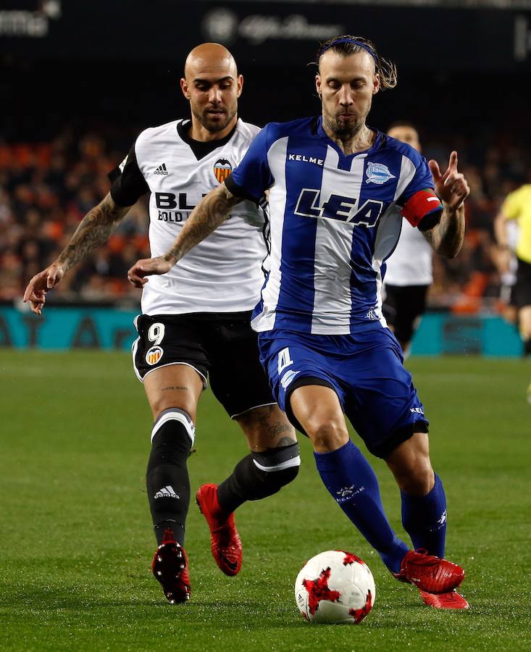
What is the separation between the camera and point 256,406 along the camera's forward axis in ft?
34.1

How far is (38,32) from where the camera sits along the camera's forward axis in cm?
4437

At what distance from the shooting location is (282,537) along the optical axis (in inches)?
468

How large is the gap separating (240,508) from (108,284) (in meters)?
29.2

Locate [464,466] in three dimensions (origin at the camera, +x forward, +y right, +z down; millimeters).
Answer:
(16922, 1439, 1017)

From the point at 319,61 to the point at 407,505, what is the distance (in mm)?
1803

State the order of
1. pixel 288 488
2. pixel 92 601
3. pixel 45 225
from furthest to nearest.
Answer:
pixel 45 225 > pixel 288 488 > pixel 92 601

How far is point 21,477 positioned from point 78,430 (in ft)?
16.8

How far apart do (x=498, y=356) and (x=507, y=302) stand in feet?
39.0

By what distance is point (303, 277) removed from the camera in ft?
30.1

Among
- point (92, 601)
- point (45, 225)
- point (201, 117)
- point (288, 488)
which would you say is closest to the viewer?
point (92, 601)

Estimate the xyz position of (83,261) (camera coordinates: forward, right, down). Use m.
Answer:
(43.16, -3.35, -1.18)

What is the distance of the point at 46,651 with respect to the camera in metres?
7.37

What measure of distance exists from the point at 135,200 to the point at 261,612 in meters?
2.89

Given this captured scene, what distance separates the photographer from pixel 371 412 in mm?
8875

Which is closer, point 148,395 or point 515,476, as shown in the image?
point 148,395

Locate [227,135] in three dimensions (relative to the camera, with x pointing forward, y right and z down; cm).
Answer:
(1070, -17, -87)

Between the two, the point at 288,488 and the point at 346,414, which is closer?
the point at 346,414

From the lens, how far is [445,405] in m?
25.5

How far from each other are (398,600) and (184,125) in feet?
9.04

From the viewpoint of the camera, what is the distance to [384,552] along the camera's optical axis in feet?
28.5

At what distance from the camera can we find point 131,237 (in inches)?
1745

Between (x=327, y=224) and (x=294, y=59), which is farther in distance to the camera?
(x=294, y=59)
